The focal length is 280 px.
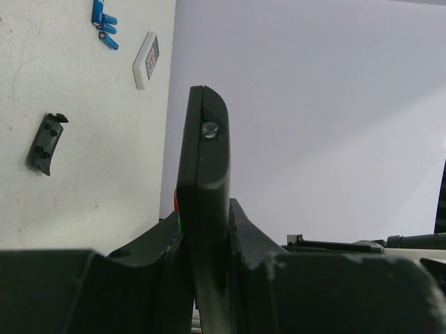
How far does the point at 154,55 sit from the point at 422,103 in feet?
2.643

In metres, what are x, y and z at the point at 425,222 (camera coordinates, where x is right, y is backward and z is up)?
(0.634, -0.842, -0.163)

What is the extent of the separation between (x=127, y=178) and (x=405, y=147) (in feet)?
2.678

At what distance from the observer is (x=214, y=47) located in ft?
2.719

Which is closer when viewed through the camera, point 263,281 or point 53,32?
point 263,281

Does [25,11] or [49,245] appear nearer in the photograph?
[25,11]

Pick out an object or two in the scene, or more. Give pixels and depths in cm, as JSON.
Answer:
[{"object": "cover", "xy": [45, 142], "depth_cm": 25.7}]

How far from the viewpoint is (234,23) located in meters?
0.829

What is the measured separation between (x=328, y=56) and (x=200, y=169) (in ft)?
2.944

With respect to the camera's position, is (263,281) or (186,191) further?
(186,191)

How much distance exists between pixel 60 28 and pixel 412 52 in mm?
959

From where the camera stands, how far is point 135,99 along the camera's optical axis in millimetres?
514

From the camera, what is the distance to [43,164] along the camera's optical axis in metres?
0.251

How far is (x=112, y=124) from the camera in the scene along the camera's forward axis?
41.6cm

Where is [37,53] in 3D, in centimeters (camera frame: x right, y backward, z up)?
(-16.3, -24.0, 10.3)

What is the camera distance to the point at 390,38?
0.830 m

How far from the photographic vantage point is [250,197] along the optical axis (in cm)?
83.5

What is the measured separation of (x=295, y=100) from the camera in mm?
832
